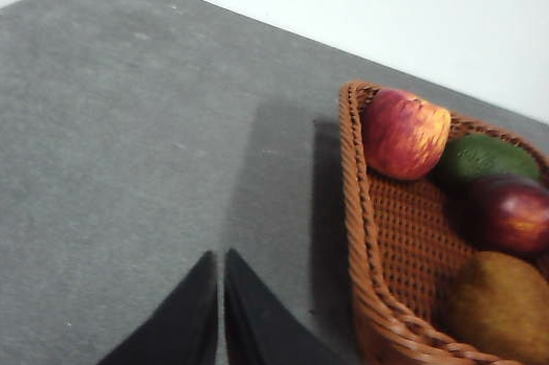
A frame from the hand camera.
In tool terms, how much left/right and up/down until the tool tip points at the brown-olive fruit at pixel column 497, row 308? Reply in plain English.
Shift 14.3 cm right and 9.5 cm down.

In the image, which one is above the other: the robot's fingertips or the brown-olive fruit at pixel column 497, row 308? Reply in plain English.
The robot's fingertips appear above the brown-olive fruit at pixel column 497, row 308 in the image.

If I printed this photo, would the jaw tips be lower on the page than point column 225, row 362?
No.

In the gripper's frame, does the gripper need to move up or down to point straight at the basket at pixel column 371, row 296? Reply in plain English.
It's down.

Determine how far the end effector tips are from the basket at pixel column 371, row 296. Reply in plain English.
My estimate: 11.6 cm.

